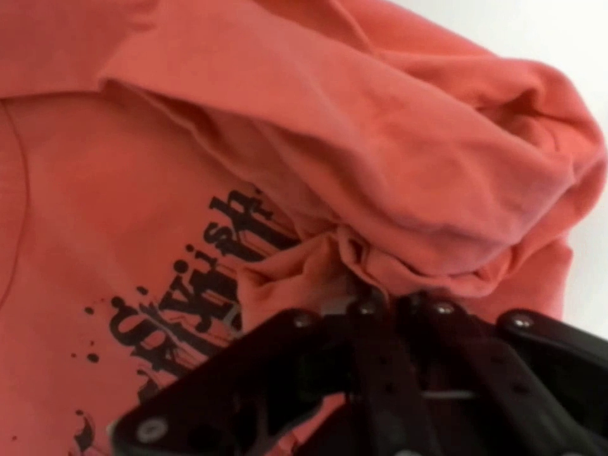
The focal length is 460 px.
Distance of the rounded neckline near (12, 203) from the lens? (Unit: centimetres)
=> approximately 18.8 cm
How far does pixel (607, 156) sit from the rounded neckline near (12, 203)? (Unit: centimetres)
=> approximately 21.7 cm
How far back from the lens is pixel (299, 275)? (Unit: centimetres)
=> approximately 16.4 cm
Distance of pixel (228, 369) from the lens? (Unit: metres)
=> approximately 0.101 m
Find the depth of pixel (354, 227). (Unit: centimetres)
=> approximately 14.1 cm
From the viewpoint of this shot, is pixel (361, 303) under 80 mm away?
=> nope
